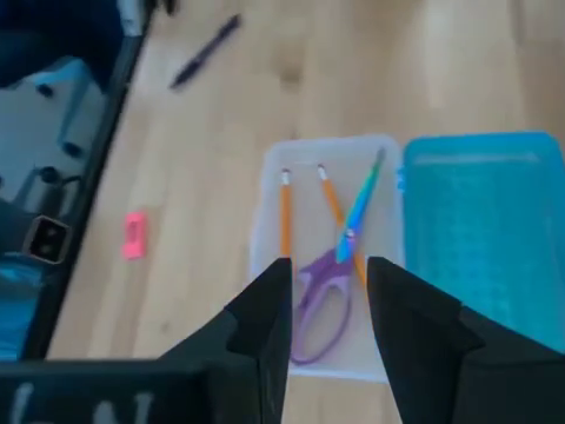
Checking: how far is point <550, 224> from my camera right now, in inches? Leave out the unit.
12.9
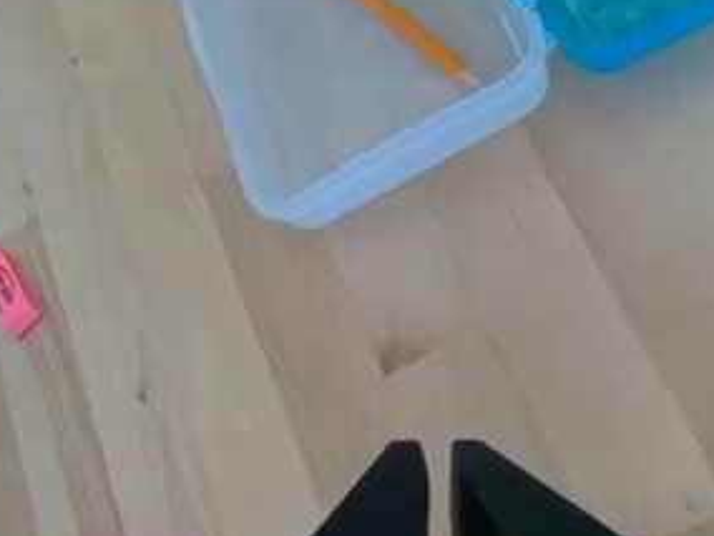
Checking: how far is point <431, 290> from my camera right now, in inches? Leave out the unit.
13.1
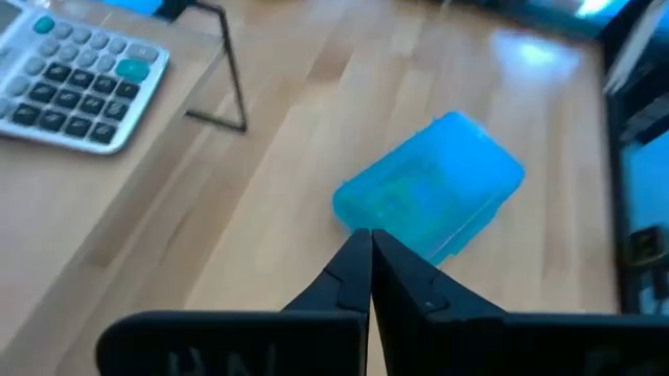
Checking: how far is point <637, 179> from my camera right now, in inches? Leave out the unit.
18.8
